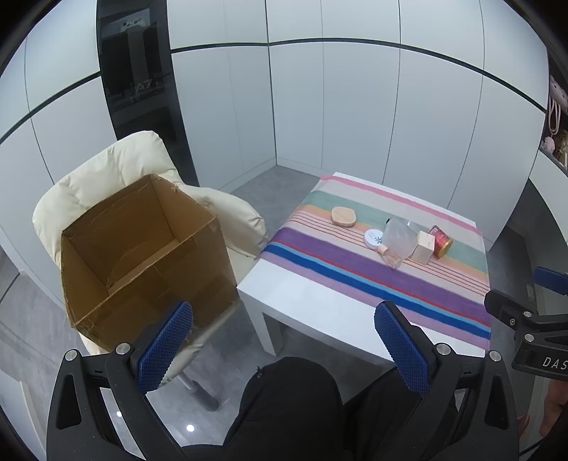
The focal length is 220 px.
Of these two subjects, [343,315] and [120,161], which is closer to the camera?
[343,315]

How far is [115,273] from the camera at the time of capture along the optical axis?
45.8 cm

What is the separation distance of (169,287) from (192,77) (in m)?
1.179

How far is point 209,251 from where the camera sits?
31.7 cm

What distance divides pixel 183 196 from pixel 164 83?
0.963 meters

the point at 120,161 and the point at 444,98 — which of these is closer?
the point at 120,161

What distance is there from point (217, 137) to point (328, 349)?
128.7cm

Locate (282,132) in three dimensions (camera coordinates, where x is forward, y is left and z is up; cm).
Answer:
(154.0, -0.1, 82.8)

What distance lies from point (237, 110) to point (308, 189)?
0.726m

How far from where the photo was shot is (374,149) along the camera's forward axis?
47.27 inches

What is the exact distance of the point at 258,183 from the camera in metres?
1.552

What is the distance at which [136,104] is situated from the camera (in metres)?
0.755

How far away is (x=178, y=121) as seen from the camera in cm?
98.5

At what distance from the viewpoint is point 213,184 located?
137.3 cm

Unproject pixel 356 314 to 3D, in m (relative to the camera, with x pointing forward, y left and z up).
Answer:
(0.363, -0.134, -0.136)

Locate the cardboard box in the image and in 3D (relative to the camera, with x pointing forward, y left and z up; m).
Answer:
(142, 248), at (0.504, 0.377, -0.024)

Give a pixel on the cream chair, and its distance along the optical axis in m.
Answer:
[117,160], 0.501 m

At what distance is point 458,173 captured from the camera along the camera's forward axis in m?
0.909

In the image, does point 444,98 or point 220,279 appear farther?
point 444,98
